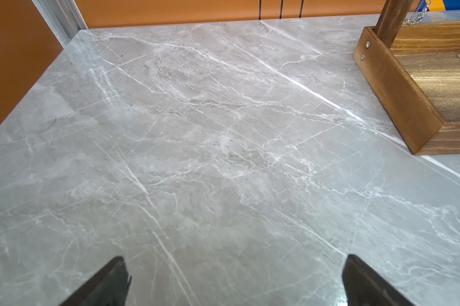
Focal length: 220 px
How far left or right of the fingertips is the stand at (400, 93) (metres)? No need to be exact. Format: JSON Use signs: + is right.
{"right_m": 0.16}
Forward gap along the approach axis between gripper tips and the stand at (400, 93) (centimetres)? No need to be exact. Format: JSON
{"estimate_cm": 15}
